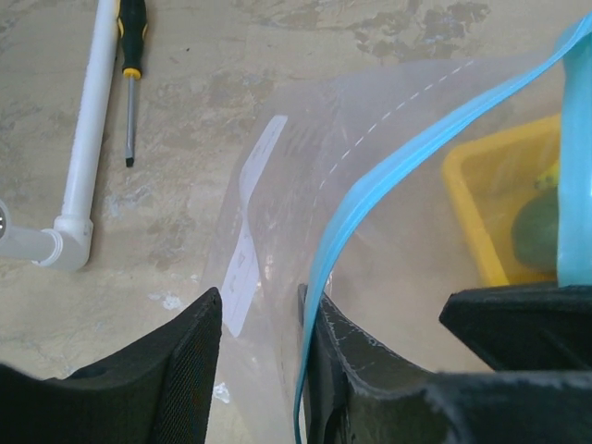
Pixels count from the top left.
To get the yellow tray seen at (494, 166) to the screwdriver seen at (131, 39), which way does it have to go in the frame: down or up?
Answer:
up
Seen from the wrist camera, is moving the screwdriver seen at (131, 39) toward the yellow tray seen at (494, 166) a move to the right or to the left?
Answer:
right
